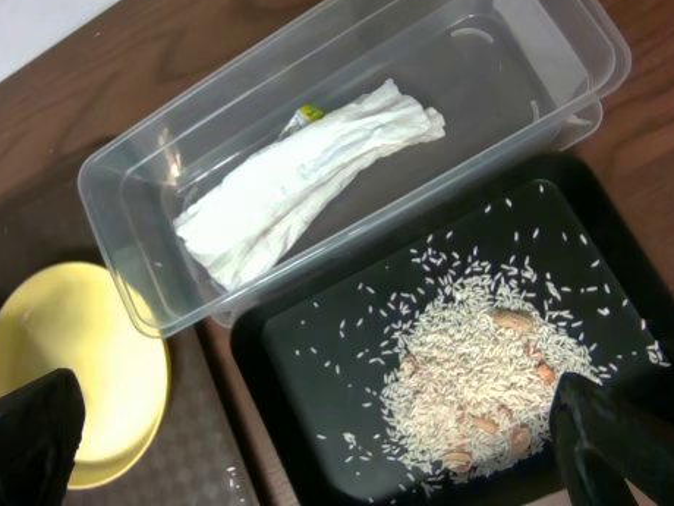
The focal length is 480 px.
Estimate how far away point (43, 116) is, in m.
0.46
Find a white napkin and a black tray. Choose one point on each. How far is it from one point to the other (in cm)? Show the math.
White napkin: at (242, 226), depth ~ 35.0 cm
Black tray: at (309, 404), depth ~ 36.4 cm
Gap in the image plane ~ 14.4 cm
Depth gap = 36.4 - 35.0 = 1.4 cm
Distance = sqrt(gap in the image plane**2 + depth gap**2) = sqrt(14.4**2 + 1.4**2) = 14.5 cm
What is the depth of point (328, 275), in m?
0.36
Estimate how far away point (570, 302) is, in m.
0.32
